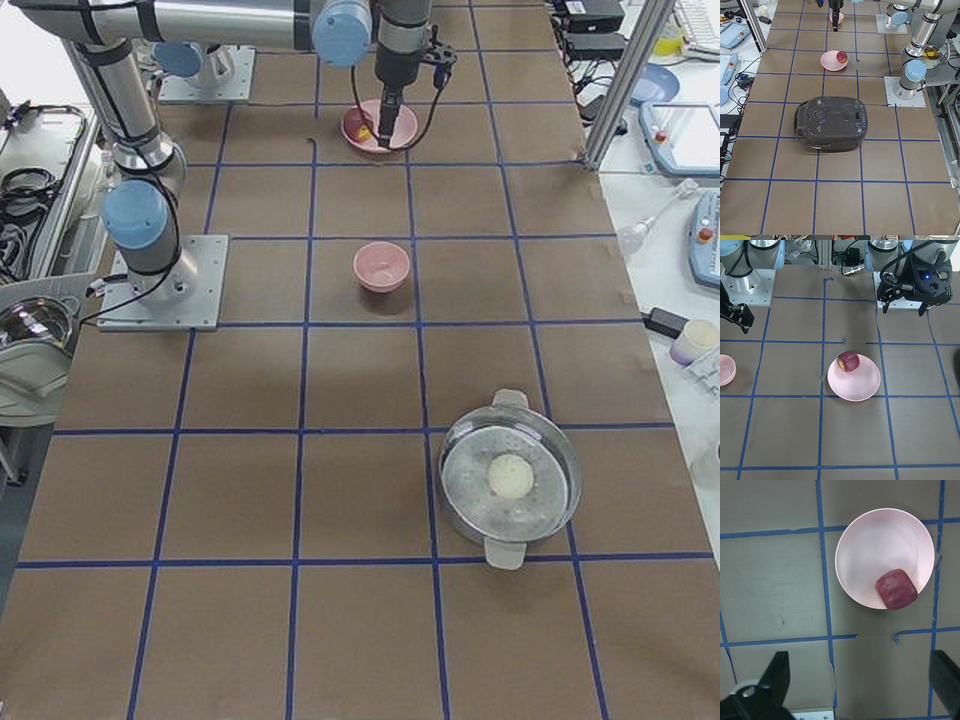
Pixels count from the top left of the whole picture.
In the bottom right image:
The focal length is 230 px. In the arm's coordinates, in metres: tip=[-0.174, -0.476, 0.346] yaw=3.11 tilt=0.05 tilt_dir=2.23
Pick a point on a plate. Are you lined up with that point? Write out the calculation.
Plate: pixel (878, 545)
Where the gripper would land: (845, 578)
Offset right in the picture ≈ 0.067 m
Offset up in the picture ≈ 0.065 m
Picture right, in the arm's axes = (cos(yaw), sin(yaw)) = (cos(3.11), sin(3.11)) = (-1.000, 0.032)
Picture up, in the arm's axes = (-sin(yaw), cos(yaw)) = (-0.032, -1.000)
Move = offset right × picture right + offset up × picture up = 0.067 × (-1.000, 0.032) + 0.065 × (-0.032, -1.000) = (-0.069, -0.063) m
Goal = tip + move = (-0.174, -0.476) + (-0.069, -0.063) = (-0.243, -0.539) m
Length of the move = √((-0.069)² + (-0.063)²) = 0.093 m
Lined up (within 0.02 m)? 0.093 ≥ 0.02, so no
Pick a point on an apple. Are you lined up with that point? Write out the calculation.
Apple: pixel (896, 588)
Where the gripper would land: (845, 578)
Offset right in the picture ≈ 0.090 m
Offset up in the picture ≈ -0.012 m
Picture right, in the arm's axes = (cos(yaw), sin(yaw)) = (cos(3.11), sin(3.11)) = (-1.000, 0.032)
Picture up, in the arm's axes = (-sin(yaw), cos(yaw)) = (-0.032, -1.000)
Move = offset right × picture right + offset up × picture up = 0.090 × (-1.000, 0.032) + (-0.012) × (-0.032, -1.000) = (-0.090, 0.015) m
Goal = tip + move = (-0.174, -0.476) + (-0.090, 0.015) = (-0.264, -0.461) m
Length of the move = √((-0.090)² + 0.015²) = 0.091 m
Lined up (within 0.02 m)? 0.091 ≥ 0.02, so no
